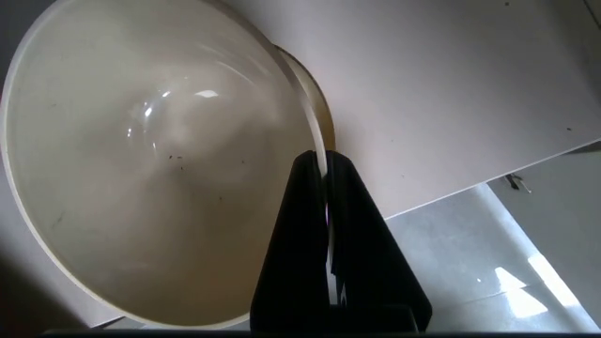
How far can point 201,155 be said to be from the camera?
193 mm

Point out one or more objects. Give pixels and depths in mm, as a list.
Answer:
- bowl [160,160]: 194 mm

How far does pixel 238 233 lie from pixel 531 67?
194 mm

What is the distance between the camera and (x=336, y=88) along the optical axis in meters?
0.215

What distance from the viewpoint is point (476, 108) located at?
184 millimetres

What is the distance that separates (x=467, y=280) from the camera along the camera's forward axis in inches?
20.91

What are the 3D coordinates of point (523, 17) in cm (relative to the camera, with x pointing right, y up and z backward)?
(12.9, 8.8, -17.7)

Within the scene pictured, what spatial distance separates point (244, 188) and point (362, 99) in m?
0.098

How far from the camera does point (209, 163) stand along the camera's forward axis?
0.636 feet

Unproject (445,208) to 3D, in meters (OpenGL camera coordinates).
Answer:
(0.250, -0.069, -0.531)

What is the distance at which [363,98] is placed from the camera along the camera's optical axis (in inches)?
8.20

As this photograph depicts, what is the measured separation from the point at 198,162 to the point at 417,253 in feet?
1.561

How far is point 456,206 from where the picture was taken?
52.6 cm

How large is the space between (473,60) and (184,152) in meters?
0.186

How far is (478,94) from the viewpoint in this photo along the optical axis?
0.602ft
